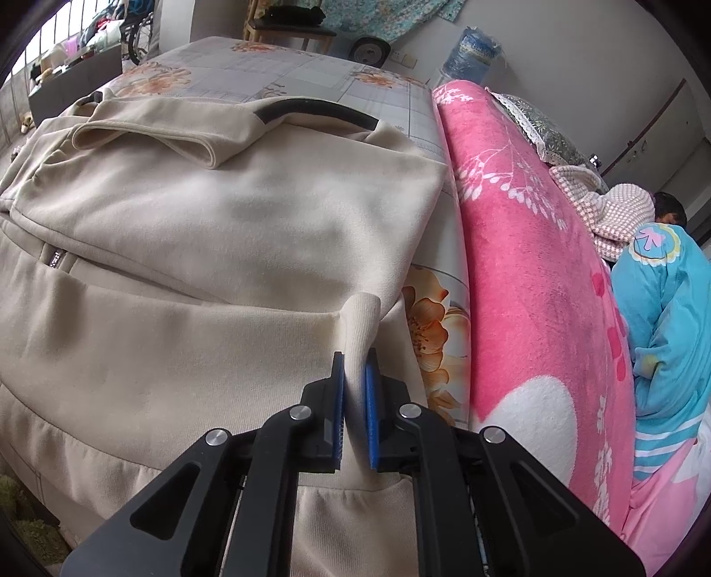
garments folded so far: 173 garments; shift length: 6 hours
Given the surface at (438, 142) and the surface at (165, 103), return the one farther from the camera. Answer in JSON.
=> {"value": "surface at (438, 142)"}
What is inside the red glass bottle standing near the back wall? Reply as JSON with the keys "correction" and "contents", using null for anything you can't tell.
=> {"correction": "The large bottle near the back wall is clear blue, not red.", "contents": null}
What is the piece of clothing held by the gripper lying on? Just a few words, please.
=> A table with a floral cover
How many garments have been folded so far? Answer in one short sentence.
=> So far, 173 garments have been folded.
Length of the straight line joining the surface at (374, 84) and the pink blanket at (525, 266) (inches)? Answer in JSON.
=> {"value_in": 15.9}
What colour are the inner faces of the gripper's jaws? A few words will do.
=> Blue
